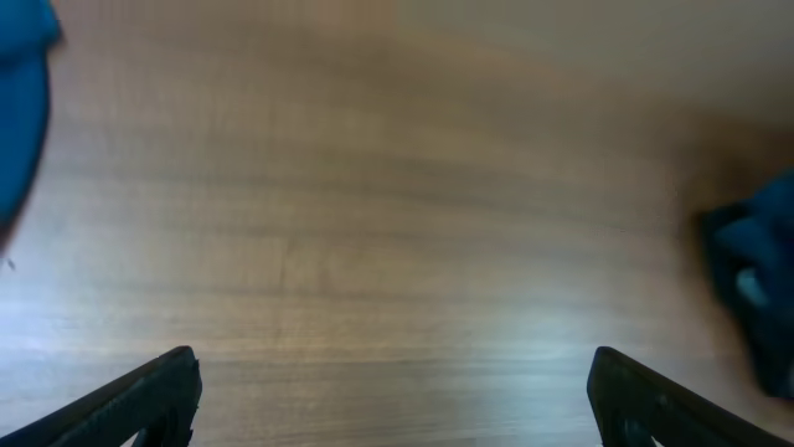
Find the left/right offset of the blue garment located at (29, 24) relative to the tips of the gripper. Tell me briefly. -> About 29.7 centimeters to the left, I think.
Please report the distance between the lens and the blue garment located at (29, 24). Tell me briefly. -> Roughly 32.2 centimeters from the viewpoint.
The blue garment located at (29, 24): how far above or below the gripper axis, as the wrist camera sees it? Tell me briefly. -> 7.5 centimeters up in the tool frame.
